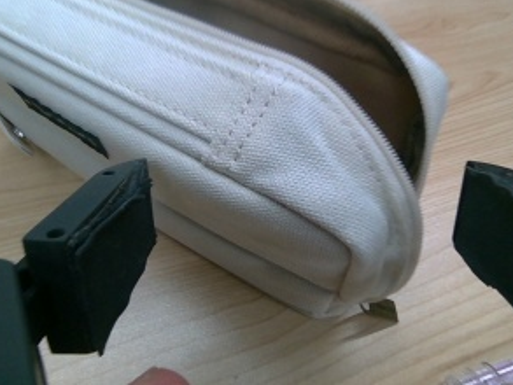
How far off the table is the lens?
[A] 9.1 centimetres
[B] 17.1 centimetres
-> [B] 17.1 centimetres
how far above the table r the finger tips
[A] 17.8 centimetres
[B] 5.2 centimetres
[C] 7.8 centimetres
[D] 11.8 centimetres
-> [C] 7.8 centimetres
